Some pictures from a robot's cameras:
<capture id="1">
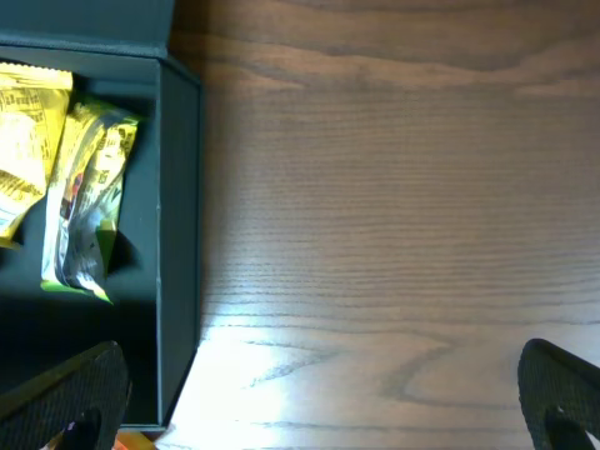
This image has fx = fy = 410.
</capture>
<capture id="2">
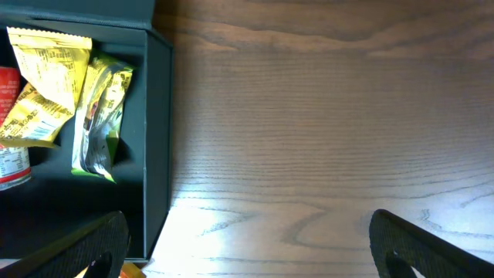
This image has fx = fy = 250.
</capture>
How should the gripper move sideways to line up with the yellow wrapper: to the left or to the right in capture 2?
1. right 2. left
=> 2
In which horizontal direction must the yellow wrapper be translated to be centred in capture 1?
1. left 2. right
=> 2
